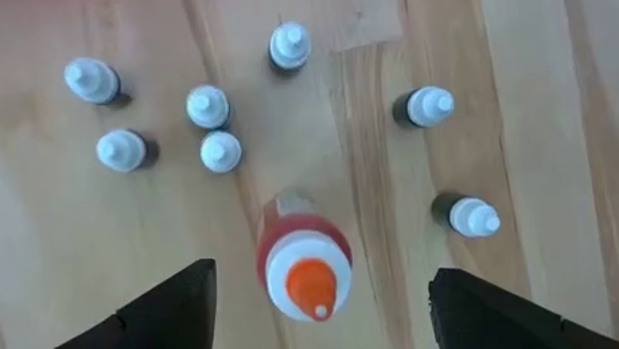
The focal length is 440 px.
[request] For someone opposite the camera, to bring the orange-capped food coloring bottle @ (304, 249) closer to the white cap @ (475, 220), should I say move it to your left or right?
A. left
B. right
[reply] A
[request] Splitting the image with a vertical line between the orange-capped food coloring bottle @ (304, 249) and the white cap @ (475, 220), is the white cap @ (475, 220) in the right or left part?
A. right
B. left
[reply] A
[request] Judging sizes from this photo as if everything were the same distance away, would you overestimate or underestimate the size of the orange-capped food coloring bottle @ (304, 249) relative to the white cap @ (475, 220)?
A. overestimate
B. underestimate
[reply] A
